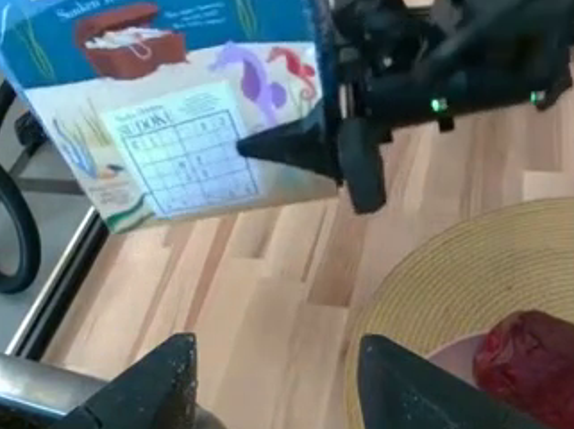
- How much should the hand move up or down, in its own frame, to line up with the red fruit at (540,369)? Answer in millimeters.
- Move 127 mm down.
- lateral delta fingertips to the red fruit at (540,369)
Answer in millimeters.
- 177 mm right, roughly.
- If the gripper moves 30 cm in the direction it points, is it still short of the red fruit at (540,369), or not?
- no
